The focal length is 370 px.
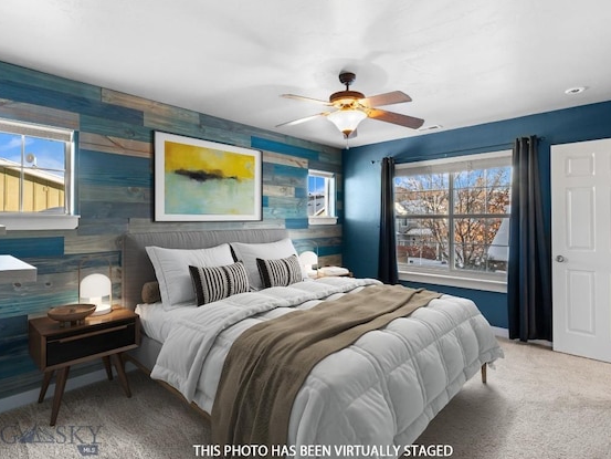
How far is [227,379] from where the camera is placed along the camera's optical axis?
191 cm

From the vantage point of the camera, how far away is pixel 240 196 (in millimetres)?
4165

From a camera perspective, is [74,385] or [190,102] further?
[190,102]

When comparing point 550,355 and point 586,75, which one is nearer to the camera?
point 586,75

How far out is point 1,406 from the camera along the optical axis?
265 cm

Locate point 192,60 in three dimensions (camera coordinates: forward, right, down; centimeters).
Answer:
(264, -80, -121)

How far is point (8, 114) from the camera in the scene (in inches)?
106

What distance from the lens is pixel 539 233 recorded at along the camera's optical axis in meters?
3.69

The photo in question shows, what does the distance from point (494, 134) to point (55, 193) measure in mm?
4341

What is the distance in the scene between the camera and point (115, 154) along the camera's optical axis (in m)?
3.23

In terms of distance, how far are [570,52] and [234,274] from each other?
2983 mm

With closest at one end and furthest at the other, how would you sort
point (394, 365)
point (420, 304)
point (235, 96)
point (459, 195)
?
point (394, 365) → point (420, 304) → point (235, 96) → point (459, 195)

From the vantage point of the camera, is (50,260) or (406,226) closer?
(50,260)

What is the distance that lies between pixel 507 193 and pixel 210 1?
11.9ft

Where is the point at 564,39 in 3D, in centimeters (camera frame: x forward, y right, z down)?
(224, 164, -120)

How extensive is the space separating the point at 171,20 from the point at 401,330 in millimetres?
2240

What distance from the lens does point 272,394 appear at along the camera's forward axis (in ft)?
5.58

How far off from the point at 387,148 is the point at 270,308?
3297 mm

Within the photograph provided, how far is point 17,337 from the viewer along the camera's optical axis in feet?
9.00

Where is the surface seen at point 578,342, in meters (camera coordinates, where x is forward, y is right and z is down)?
(3.42, 2.65, 1.09)

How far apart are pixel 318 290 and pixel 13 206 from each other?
94.1 inches

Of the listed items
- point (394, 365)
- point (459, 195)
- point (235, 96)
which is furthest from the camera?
point (459, 195)

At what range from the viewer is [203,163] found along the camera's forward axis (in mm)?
3839
